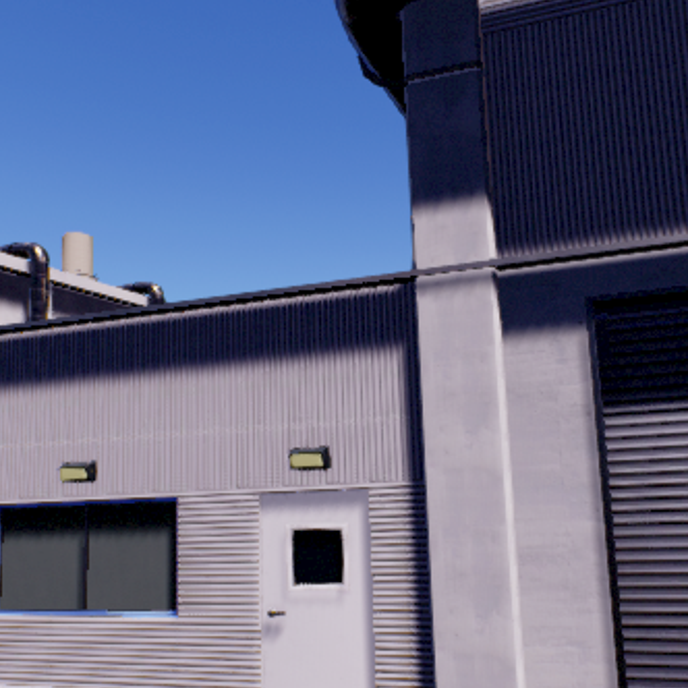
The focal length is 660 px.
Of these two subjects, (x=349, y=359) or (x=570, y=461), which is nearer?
(x=570, y=461)

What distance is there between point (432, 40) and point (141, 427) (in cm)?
632

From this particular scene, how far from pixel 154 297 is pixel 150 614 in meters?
44.7

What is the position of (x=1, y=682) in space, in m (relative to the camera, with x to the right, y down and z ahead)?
(-4.57, 4.65, 9.85)

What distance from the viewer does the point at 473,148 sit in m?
7.83

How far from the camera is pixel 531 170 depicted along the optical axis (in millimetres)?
7705

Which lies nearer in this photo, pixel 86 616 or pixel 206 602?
pixel 206 602

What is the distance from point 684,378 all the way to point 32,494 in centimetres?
887

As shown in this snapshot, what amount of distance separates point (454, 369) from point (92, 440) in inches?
209

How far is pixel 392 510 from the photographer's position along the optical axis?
7.82 metres

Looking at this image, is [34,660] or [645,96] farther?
[34,660]

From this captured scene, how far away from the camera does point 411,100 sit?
8.28 meters

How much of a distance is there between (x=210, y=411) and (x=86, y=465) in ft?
6.28

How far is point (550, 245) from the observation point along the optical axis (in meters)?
7.48

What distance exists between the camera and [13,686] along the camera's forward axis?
31.7 ft

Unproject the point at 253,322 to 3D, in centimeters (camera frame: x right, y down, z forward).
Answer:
(-110, -27, 901)

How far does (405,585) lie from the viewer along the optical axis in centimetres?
762

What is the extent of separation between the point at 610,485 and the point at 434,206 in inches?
152

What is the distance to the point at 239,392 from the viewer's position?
8.94 meters

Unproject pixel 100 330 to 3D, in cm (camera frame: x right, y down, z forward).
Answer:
(-331, -17, 1004)

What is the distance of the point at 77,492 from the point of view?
385 inches

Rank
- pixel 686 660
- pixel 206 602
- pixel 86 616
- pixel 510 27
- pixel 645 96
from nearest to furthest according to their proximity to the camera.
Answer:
pixel 686 660
pixel 645 96
pixel 510 27
pixel 206 602
pixel 86 616

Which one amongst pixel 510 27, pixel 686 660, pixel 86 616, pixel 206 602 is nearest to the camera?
pixel 686 660
